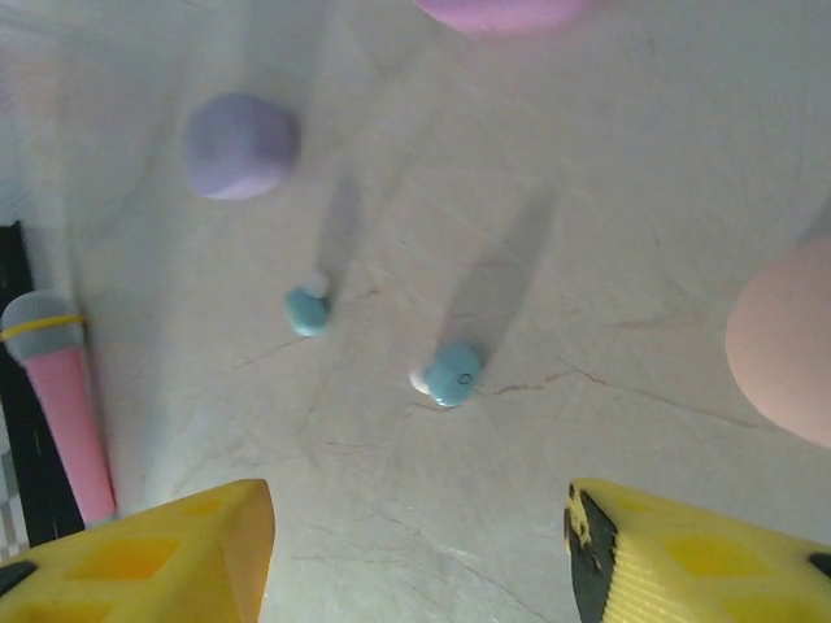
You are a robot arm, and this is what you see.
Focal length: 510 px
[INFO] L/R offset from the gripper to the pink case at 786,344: right by 72 mm
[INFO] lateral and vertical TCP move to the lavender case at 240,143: left by 70 mm; up by 44 mm
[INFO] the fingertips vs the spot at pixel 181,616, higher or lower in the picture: higher
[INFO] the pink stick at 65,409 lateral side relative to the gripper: left
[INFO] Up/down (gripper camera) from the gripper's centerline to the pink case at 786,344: up
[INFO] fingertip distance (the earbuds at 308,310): 129 mm
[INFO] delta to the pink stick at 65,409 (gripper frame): left by 263 mm; down by 162 mm; forward by 243 mm
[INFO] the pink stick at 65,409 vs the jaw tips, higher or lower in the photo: higher
